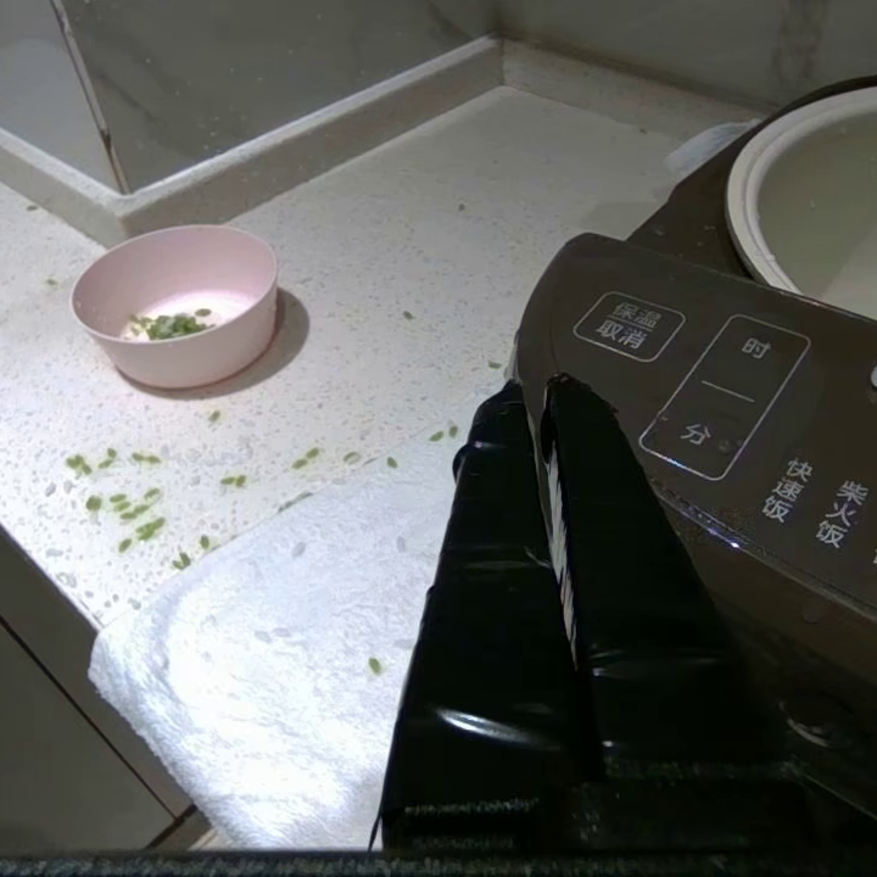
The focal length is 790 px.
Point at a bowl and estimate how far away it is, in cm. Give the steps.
Position in the image: (193, 269)
Edge pixels: (71, 306), (275, 306)
Apparent size = 275 - 71 = 204 px
Actual size ≈ 11.8 cm
Depth = focal length * actual size / apparent size = 790 * 11.8 / 204 = 45.7 cm
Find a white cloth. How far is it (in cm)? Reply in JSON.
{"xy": [230, 668], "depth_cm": 32.8}
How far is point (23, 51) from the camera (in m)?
0.505
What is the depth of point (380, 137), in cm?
66.4
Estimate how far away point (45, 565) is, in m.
0.374
